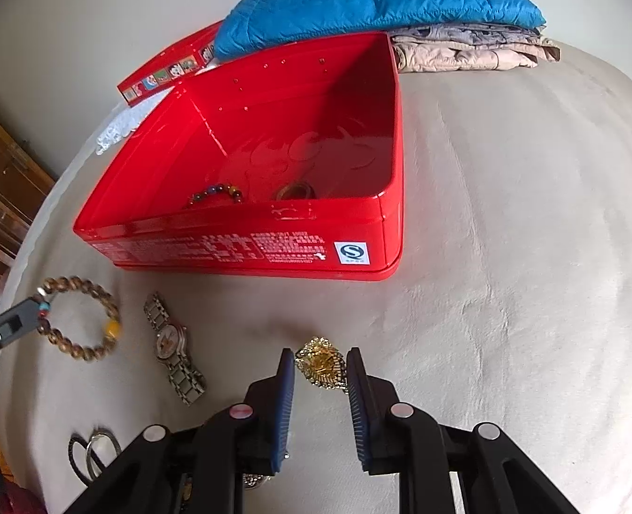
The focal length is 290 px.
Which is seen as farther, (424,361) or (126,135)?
(126,135)

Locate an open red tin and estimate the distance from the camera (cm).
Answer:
(245,249), 15.4 cm

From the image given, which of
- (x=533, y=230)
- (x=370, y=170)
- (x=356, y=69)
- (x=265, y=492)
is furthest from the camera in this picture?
(x=356, y=69)

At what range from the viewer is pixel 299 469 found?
118mm

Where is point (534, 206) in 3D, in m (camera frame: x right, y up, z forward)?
(0.150, 0.039, 0.157)

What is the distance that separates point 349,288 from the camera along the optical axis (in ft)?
0.535

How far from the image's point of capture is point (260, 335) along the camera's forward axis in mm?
162

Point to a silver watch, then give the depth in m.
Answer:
[172,347], 0.167 m

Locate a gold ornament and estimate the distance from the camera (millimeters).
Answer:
(320,362), 124 millimeters

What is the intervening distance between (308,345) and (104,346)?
192mm

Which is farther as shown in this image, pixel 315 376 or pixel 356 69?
pixel 356 69

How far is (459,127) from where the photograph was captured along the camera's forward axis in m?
0.210

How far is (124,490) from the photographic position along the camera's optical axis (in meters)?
0.040

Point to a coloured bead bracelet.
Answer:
(214, 190)

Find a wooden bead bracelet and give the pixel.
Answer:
(81, 319)

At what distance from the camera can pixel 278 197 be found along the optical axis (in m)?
0.212

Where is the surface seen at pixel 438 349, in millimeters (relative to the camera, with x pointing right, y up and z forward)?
(62, -46, 132)

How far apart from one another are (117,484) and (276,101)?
0.355 meters

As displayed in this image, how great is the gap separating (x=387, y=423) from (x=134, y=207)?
28.7cm

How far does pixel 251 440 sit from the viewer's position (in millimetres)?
65

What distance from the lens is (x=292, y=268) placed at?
16.3 cm

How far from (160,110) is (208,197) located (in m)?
0.147
